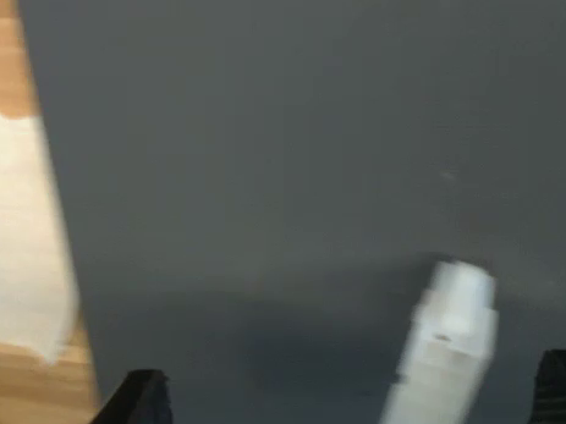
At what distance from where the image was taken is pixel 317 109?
137 mm

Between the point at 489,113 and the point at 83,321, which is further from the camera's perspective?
the point at 83,321

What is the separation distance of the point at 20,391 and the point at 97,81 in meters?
0.094

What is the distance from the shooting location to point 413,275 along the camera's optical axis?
0.480 feet

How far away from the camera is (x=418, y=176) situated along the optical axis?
0.137 m

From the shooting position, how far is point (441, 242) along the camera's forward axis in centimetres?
14.1

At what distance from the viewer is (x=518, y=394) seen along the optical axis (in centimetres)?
15.4

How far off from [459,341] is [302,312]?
0.039 m

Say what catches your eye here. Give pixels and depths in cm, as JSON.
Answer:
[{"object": "white terminal", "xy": [443, 358], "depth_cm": 13.3}, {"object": "dark grey mat", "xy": [323, 104], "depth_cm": 13.7}]

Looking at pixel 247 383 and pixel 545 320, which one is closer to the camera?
pixel 545 320

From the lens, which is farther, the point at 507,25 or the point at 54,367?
the point at 54,367

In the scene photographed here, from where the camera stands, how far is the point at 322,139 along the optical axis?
0.459ft

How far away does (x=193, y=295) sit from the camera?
16.7 centimetres

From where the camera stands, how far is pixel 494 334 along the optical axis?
146 mm

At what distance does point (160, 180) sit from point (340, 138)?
0.134 feet

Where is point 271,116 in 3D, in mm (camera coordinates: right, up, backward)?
(-2, 18, -141)

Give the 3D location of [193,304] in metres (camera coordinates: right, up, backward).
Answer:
(-0.020, -0.021, -0.168)

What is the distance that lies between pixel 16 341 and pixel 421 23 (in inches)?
5.10
